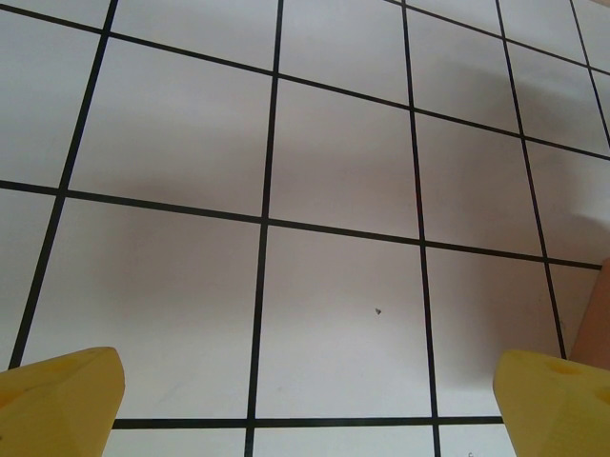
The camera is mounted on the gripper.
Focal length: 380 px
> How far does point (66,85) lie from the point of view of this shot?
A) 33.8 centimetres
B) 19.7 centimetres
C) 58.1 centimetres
B
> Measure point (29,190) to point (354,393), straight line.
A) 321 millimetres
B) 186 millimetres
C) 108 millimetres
B
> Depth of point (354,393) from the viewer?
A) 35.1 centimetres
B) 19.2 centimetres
B
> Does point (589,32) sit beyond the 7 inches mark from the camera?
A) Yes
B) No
A
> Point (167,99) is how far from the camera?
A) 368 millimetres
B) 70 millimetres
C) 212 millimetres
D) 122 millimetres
C
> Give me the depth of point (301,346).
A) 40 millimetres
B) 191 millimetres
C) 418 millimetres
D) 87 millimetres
B
